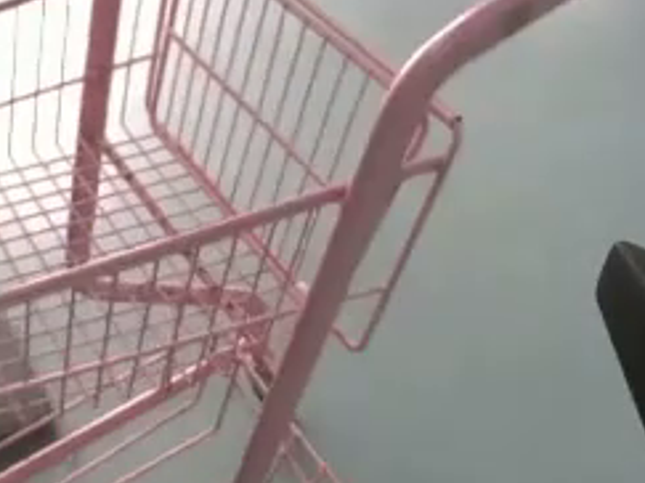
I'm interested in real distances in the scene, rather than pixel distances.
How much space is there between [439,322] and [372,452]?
0.302m

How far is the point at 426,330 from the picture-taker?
1.558 m

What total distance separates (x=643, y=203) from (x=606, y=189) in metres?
0.076

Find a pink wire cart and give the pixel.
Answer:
(383, 118)

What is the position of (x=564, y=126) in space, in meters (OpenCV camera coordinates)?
(0.521, -0.250, 2.054)

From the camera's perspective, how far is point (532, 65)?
2.225 m

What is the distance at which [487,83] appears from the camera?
2140 millimetres

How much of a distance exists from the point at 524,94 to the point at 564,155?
0.734ft

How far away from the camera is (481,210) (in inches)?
71.02

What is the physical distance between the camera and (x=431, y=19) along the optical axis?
8.138ft

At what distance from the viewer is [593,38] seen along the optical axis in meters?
2.347

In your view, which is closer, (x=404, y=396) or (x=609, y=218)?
(x=404, y=396)

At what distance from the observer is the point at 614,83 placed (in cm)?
220.6

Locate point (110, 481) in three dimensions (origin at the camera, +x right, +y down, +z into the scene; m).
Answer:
(-0.312, 0.353, 1.224)

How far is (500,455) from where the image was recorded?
1.396 metres

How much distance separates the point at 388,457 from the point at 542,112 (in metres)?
1.022

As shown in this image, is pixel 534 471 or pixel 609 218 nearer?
pixel 534 471
